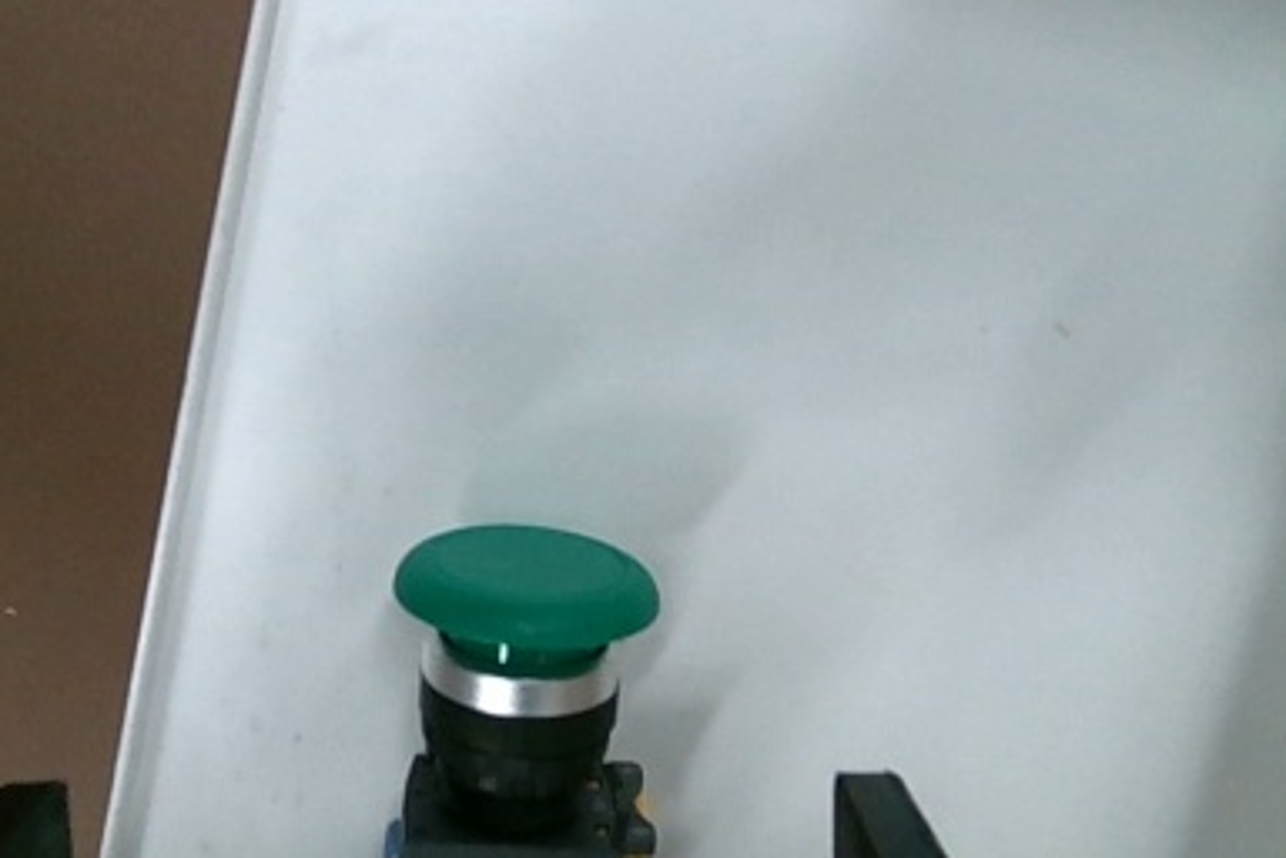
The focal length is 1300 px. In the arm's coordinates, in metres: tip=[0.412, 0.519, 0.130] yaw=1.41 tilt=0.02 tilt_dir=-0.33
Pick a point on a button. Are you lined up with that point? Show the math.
Button: pixel (514, 809)
Going straight down, the gripper lands at: (458, 742)
Offset right in the picture: about 0.008 m
Offset up in the picture: about -0.011 m
Picture right, in the arm's axes = (cos(yaw), sin(yaw)) = (cos(1.41), sin(1.41)) = (0.160, 0.987)
Picture up, in the arm's axes = (-sin(yaw), cos(yaw)) = (-0.987, 0.160)
Move = offset right * picture right + offset up * picture up = 0.008 * (0.160, 0.987) + (-0.011) * (-0.987, 0.160) = (0.012, 0.006) m
Target = tip + move = (0.412, 0.519) + (0.012, 0.006) = (0.424, 0.525) m
Distance to move = sqrt(0.012^2 + 0.006^2) = 0.013 m
Lined up (within 0.02 m)? 0.013 < 0.02, so yes
